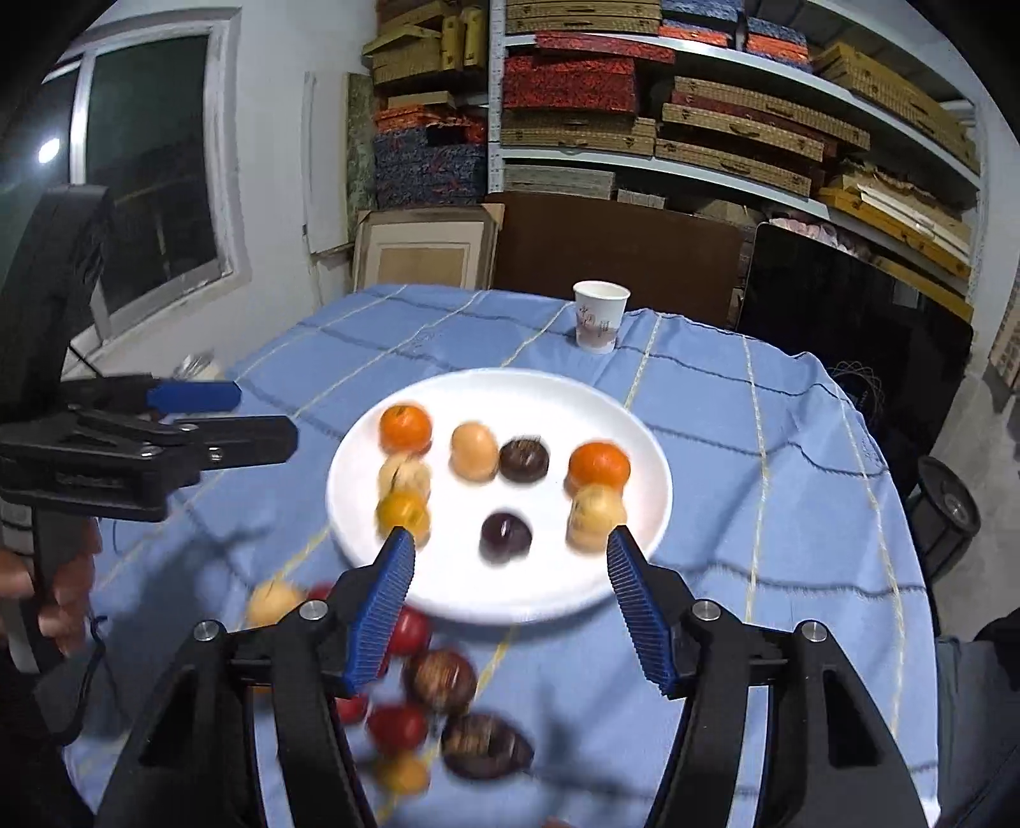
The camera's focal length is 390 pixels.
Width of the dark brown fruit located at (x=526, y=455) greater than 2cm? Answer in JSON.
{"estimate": true}
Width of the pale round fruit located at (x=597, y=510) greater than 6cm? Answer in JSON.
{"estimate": false}
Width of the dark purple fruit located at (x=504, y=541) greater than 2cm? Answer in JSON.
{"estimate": true}
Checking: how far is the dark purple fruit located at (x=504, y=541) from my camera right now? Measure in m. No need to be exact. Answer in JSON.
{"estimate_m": 0.24}
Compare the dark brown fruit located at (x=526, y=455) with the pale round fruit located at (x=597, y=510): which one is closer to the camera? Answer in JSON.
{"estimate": "pale round fruit"}
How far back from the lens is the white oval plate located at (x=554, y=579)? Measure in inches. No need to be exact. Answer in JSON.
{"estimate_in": 10}
